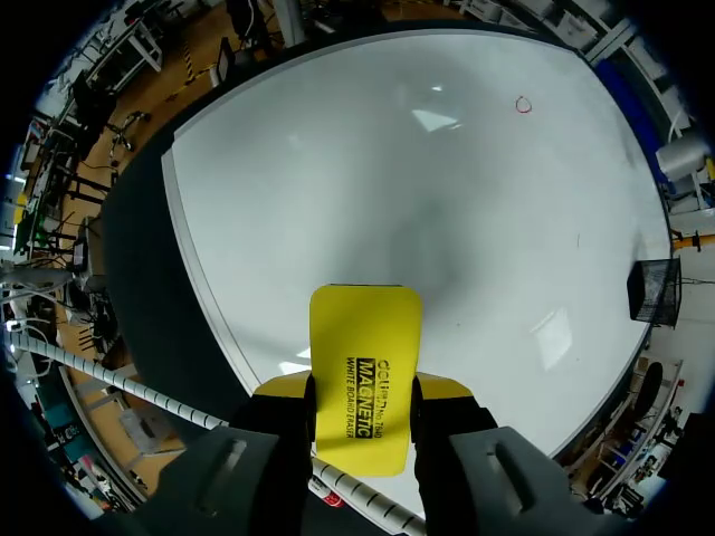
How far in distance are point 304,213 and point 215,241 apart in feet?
0.262

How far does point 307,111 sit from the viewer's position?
0.166m

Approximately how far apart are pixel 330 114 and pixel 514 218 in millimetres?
181

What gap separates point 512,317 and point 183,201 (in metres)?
0.308

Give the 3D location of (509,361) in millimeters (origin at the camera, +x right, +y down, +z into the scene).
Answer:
(128, 77, 166)

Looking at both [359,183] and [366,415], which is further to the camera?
[359,183]

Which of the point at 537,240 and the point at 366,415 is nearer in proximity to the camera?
the point at 366,415

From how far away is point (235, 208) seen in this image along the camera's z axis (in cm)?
16.4

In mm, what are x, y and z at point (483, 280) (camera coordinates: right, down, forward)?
(93, 6, 167)

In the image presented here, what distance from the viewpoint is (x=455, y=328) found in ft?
0.544

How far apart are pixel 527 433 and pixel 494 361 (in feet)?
0.412

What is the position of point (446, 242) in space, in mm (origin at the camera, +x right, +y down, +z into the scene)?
(62, -23, 167)

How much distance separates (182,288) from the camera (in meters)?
0.163

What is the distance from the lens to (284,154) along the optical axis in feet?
0.543

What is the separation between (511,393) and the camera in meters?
0.166

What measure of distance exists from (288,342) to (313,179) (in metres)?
0.124

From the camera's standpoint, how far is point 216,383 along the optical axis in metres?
0.162

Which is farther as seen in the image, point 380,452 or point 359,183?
point 359,183

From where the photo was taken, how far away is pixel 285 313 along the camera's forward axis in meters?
0.164

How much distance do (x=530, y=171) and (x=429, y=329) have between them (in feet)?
0.585

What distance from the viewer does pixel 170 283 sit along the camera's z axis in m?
0.163
